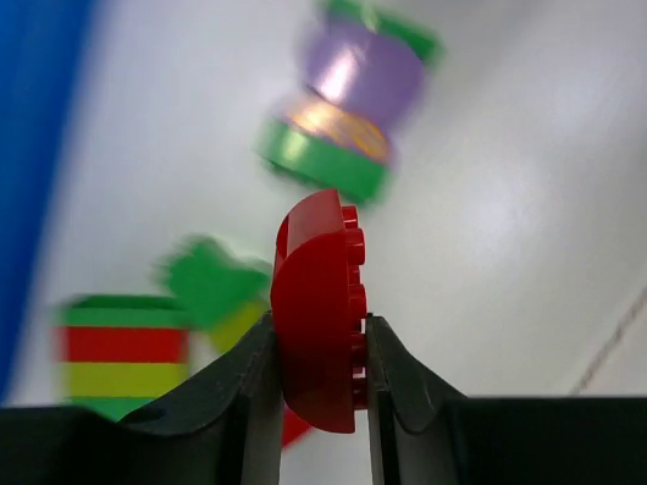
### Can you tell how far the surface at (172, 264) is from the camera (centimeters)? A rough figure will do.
Its depth is about 25 cm.

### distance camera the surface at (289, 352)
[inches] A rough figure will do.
Approximately 5 in.

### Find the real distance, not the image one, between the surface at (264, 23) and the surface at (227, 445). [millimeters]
approx 244 mm

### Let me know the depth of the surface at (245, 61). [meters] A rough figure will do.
Approximately 0.26 m.

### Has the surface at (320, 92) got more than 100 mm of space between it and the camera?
Yes.

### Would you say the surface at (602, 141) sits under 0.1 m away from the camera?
No.

